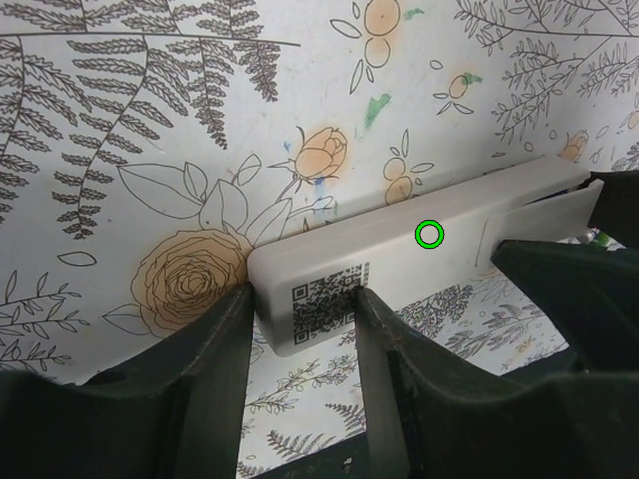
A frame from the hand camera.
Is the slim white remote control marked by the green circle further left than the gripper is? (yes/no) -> no
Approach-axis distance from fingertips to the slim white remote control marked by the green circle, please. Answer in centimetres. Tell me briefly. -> Roughly 1.8 centimeters.
